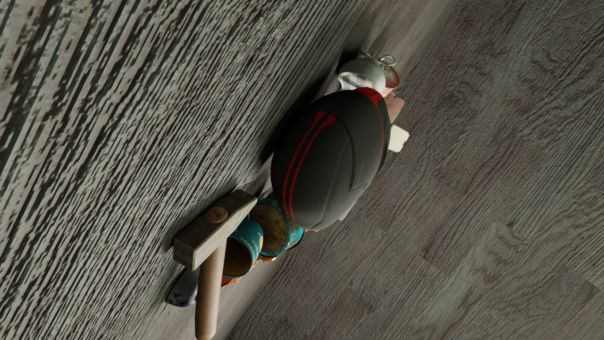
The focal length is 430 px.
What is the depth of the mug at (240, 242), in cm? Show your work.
Opposite edges: (249, 213), (236, 278)
Real span ≈ 12.0 cm
Apparent span = √((249 - 236)² + (278 - 213)²) = 66 px
Distance = focal length × real span / apparent span = 430 × 12.0 / 66 = 78.2 cm
